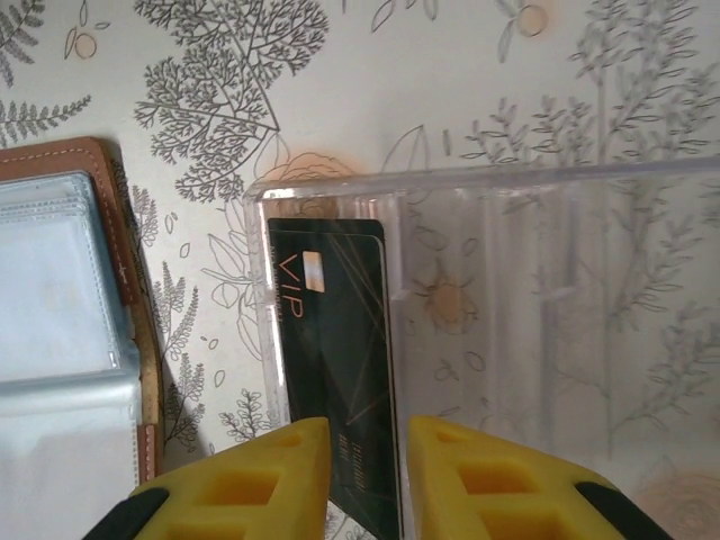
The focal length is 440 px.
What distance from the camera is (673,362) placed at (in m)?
0.147

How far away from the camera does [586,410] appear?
0.500ft

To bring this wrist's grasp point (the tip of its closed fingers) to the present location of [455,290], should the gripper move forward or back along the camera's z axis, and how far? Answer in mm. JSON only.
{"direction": "forward", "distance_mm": 54}

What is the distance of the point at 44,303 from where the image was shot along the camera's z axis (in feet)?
0.478

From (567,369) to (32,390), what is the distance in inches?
7.28

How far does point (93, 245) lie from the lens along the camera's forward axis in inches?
5.70

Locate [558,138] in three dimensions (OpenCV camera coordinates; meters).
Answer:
(0.061, -0.041, 0.136)

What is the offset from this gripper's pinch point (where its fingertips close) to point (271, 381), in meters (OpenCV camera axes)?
(-0.034, 0.005, 0.065)

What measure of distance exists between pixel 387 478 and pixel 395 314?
0.059 meters

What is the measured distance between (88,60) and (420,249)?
0.125 m

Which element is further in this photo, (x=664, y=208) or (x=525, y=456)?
(x=664, y=208)

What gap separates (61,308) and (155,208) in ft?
0.149

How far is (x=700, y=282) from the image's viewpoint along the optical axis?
0.141 m

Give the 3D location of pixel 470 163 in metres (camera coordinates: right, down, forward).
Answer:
(0.034, -0.034, 0.139)

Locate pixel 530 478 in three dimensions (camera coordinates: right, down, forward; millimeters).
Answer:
(25, 32, 66)

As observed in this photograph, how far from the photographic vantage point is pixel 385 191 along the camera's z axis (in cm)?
14.2

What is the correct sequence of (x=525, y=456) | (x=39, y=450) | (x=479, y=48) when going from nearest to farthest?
(x=525, y=456) → (x=479, y=48) → (x=39, y=450)

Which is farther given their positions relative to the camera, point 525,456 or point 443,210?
point 443,210

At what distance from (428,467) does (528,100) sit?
0.372 ft

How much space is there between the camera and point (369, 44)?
0.135 m

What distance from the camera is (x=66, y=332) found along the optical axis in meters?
0.146

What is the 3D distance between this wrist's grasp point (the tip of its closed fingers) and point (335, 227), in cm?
4.6

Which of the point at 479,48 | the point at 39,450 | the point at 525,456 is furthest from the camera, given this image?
the point at 39,450

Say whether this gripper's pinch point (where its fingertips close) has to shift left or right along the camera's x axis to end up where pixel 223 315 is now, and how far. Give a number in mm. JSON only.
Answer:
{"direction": "left", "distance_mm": 51}

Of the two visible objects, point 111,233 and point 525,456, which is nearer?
point 525,456

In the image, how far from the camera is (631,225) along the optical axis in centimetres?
13.9

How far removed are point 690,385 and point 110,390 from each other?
7.81 inches
